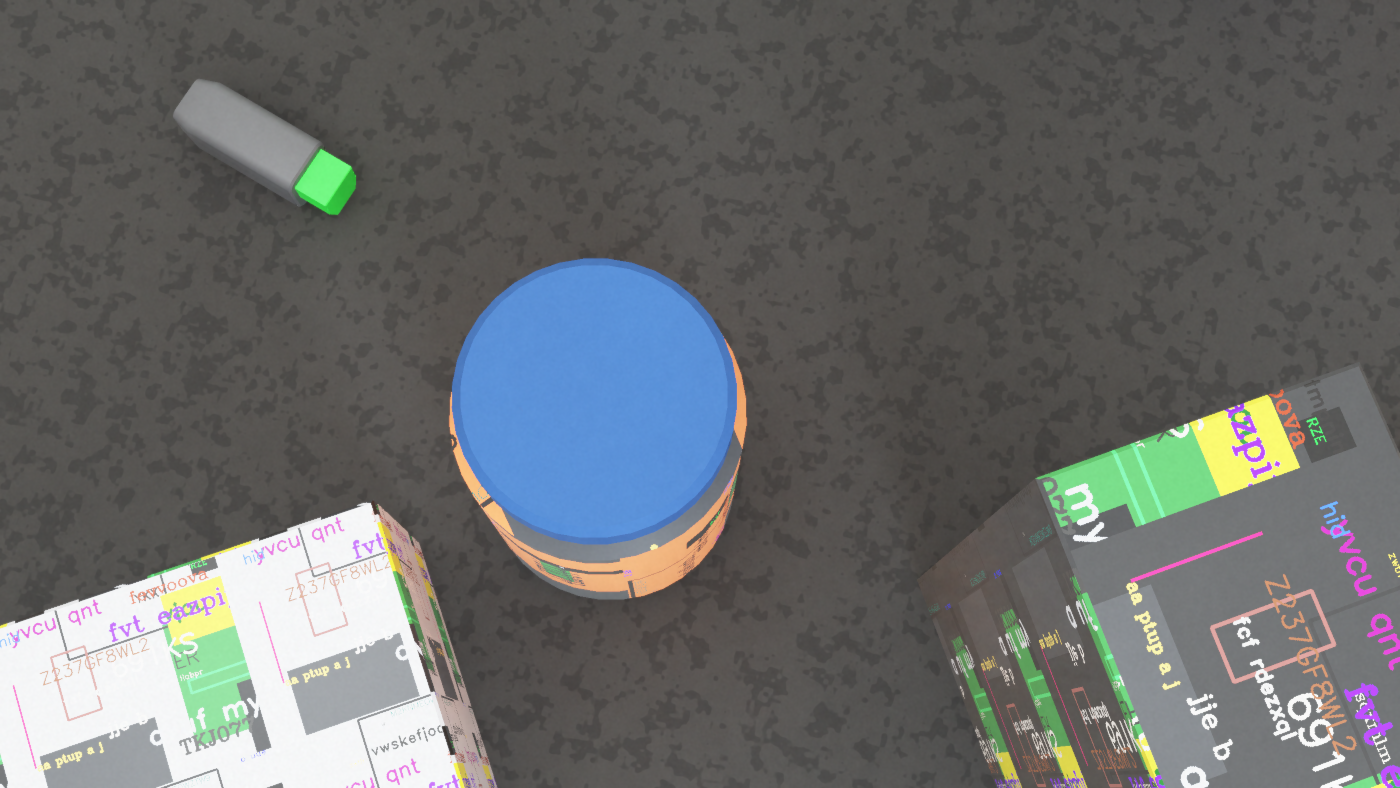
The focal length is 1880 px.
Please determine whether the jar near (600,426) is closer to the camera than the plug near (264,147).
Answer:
yes
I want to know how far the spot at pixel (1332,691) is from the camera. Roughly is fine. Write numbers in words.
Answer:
thirty-two centimetres
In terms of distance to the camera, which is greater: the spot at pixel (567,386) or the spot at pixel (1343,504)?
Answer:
the spot at pixel (567,386)
